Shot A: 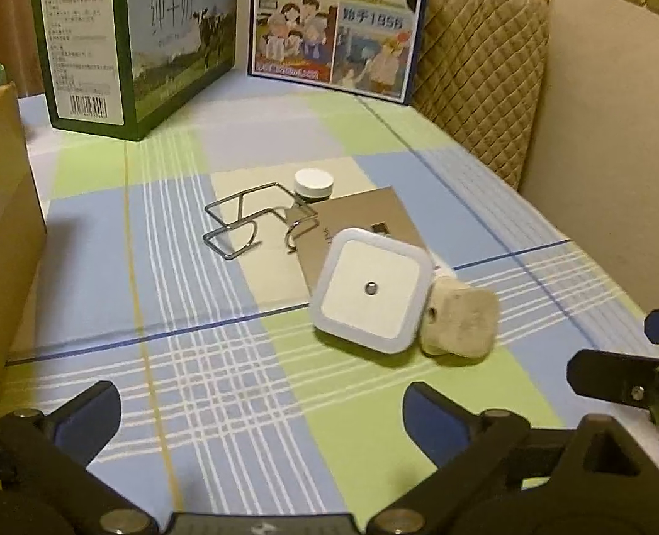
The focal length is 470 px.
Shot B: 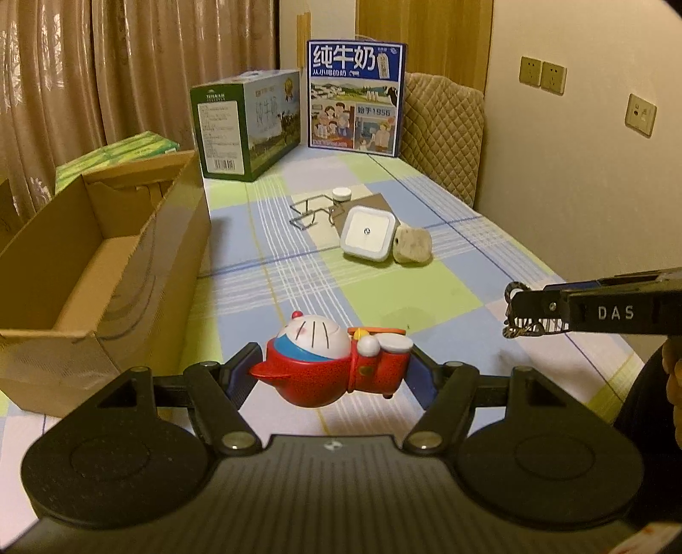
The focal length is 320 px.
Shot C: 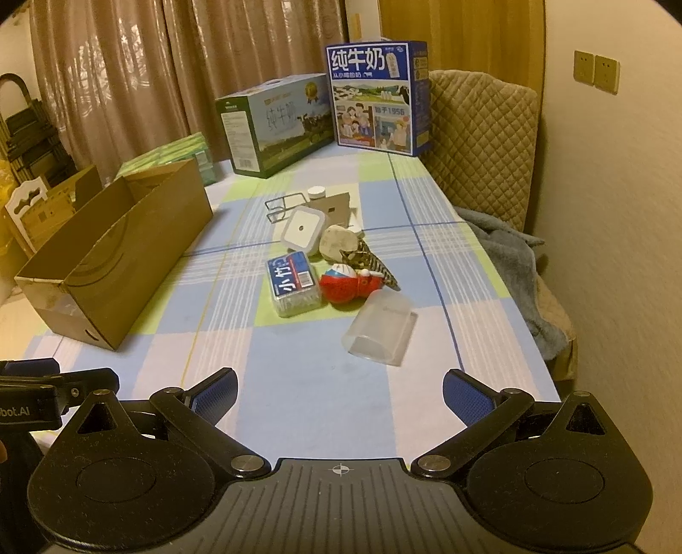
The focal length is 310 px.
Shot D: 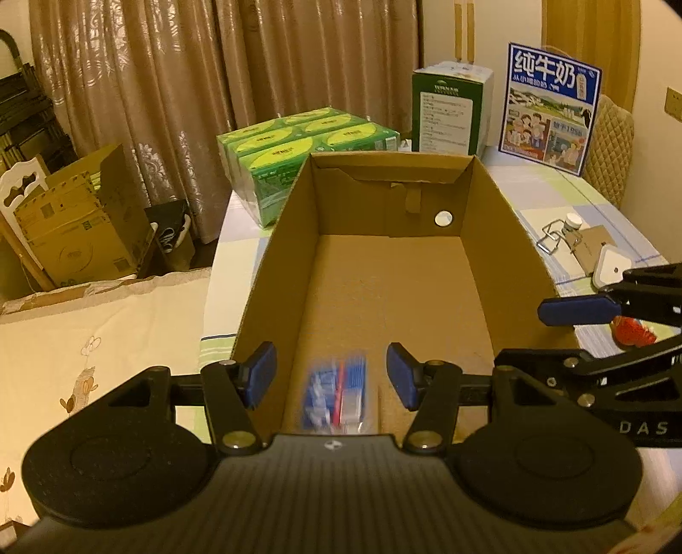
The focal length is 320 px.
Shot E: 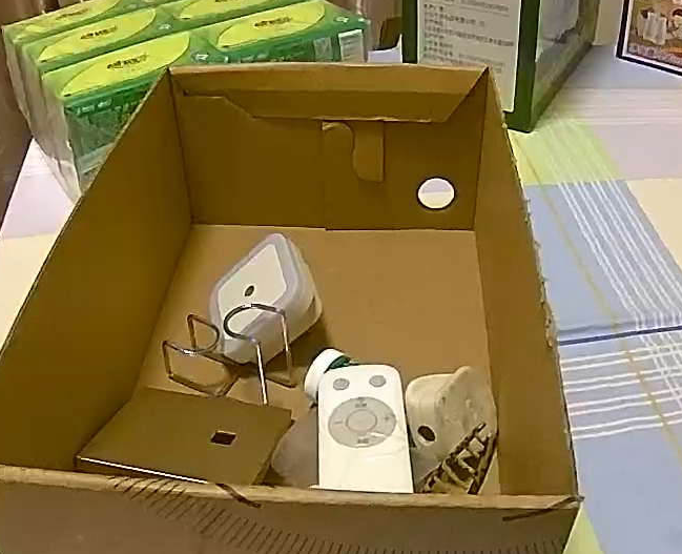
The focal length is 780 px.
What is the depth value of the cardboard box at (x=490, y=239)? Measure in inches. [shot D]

Approximately 12.5 in.

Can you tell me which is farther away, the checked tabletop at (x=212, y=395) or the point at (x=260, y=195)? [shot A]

The point at (x=260, y=195) is farther.

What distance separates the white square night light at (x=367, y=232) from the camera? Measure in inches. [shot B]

That's 15.8 in.

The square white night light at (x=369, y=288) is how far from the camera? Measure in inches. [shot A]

Looks like 10.8 in.

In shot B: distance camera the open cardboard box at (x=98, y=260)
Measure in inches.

Roughly 15.4 in from the viewpoint.

